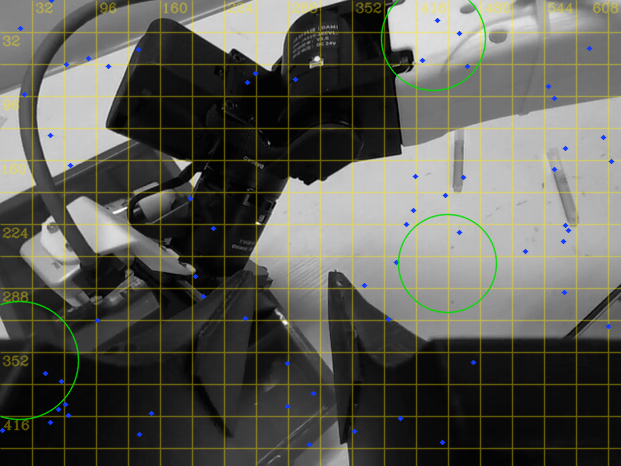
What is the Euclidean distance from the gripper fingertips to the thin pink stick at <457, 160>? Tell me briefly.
Approximately 44.0 centimeters.
